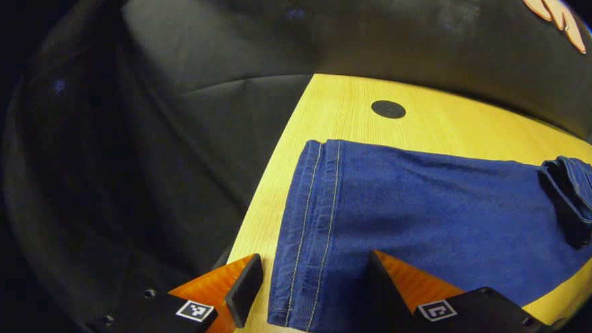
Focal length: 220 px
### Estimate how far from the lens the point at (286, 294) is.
136 millimeters

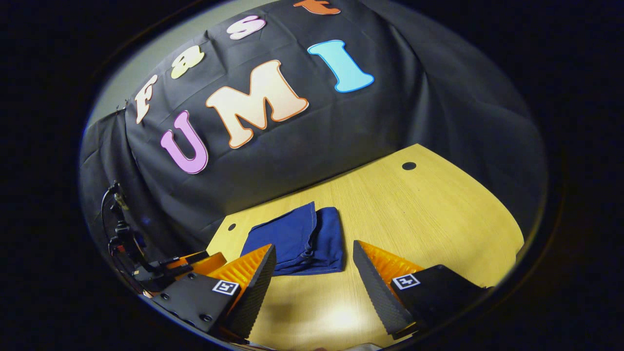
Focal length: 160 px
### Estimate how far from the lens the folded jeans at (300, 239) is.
416 millimeters

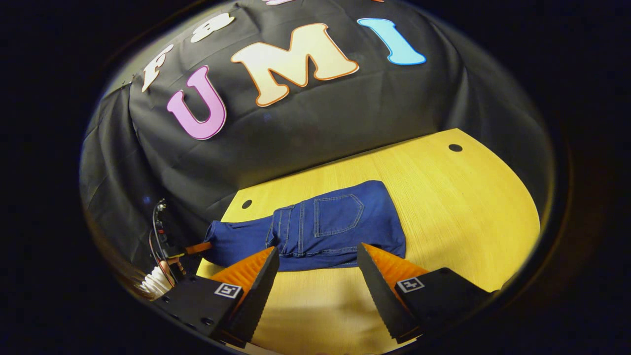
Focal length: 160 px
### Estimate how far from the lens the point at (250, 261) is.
111 millimeters

